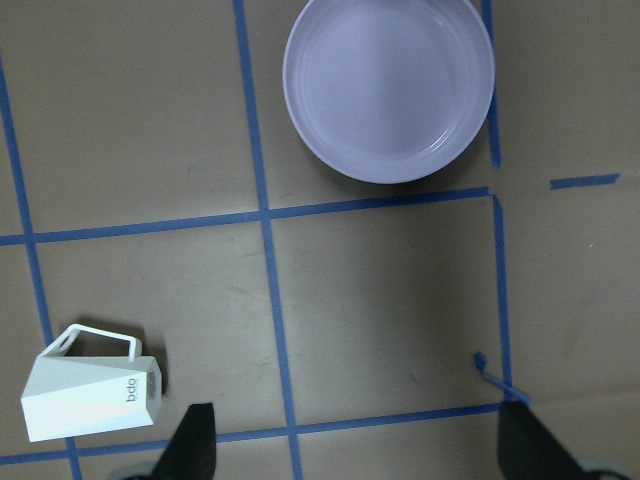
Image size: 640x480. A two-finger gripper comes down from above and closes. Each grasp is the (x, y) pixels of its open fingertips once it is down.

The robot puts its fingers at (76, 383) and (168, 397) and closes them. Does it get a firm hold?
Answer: No

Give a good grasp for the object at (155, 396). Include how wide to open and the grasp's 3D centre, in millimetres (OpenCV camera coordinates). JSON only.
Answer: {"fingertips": [[102, 346], [109, 433]], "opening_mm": 89, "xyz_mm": [-212, 147, 448]}

